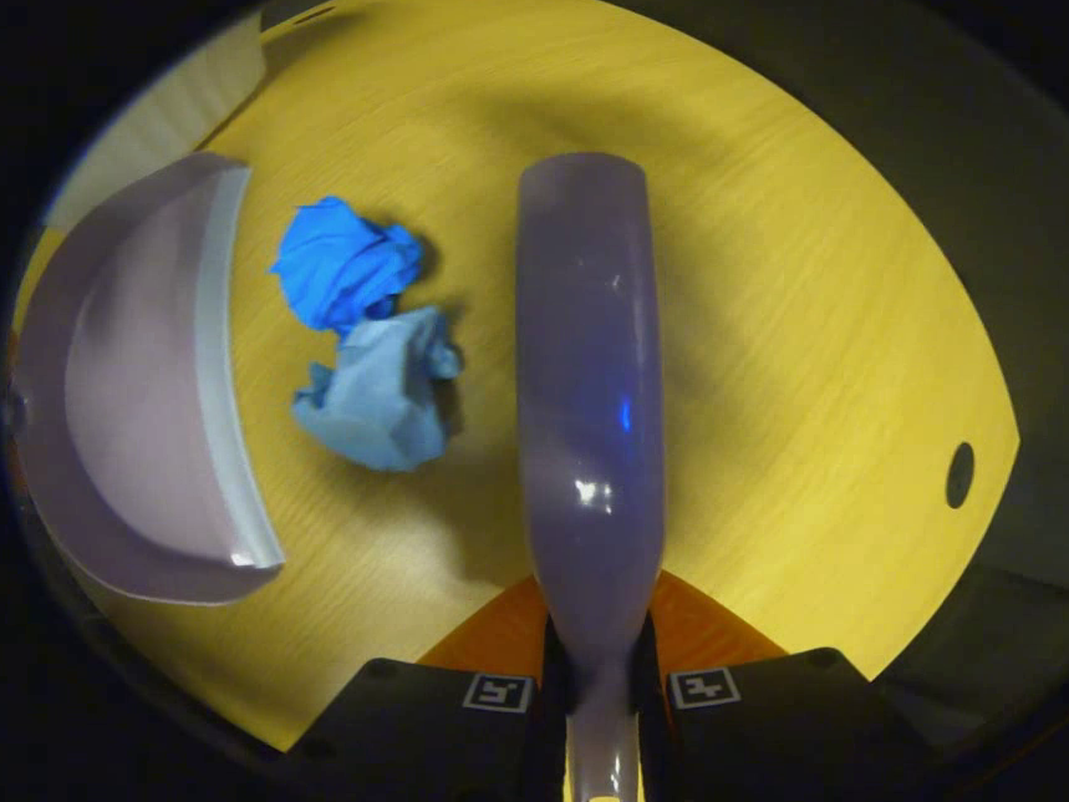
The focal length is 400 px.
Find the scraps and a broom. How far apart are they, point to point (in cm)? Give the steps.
Scraps: at (364, 339), depth ≈ 9.5 cm
Broom: at (591, 382), depth ≈ 9.3 cm
Difference in the image plane ≈ 6.4 cm
Depth difference = 9.5 - 9.3 = 0.2 cm
Total distance = √(difference in the image plane² + depth difference²) = √(6.4² + 0.2²) = 6.4 cm
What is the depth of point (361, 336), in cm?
9.5
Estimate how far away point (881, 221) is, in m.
0.162
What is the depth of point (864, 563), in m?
0.158
